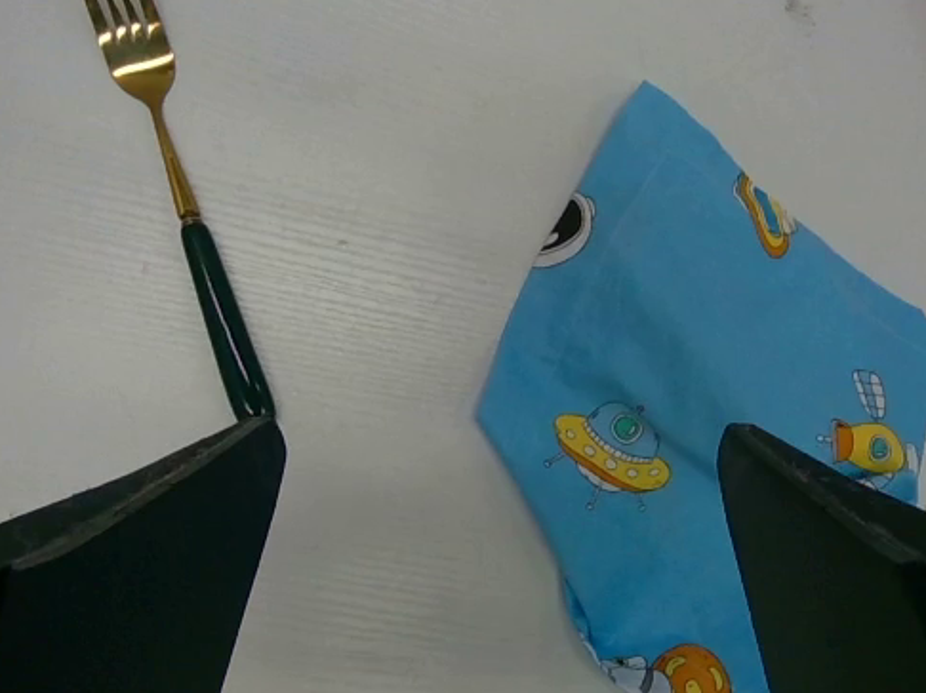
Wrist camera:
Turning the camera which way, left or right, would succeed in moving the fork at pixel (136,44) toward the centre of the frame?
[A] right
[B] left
B
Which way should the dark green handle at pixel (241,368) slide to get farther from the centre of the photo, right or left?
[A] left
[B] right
A
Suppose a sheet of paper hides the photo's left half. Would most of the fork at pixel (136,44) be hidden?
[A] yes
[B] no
A
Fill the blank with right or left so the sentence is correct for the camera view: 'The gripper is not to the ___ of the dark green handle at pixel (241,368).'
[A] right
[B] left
B
